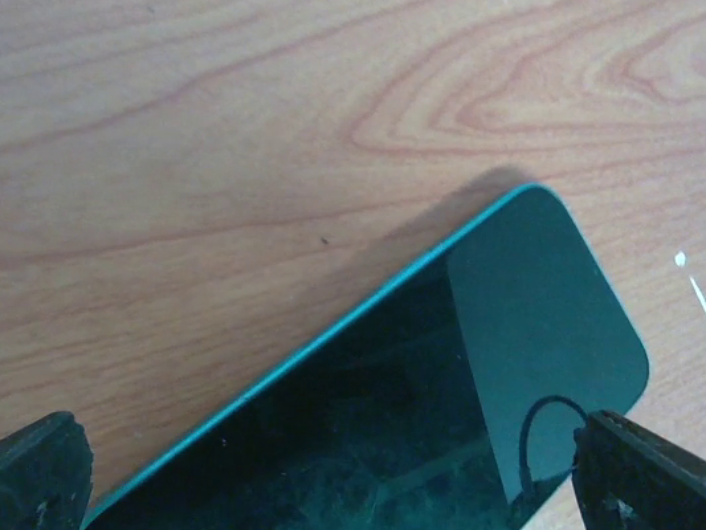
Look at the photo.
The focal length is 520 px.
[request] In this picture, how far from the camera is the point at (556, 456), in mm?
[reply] About 139 millimetres.
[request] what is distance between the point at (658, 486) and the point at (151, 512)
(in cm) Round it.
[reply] About 9 centimetres.
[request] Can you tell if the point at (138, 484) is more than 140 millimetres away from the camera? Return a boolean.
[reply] False
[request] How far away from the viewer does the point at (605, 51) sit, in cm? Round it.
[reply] About 17 centimetres.
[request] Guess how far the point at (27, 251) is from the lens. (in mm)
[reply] About 105 millimetres.
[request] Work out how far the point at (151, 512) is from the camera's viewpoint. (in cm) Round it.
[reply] About 10 centimetres.
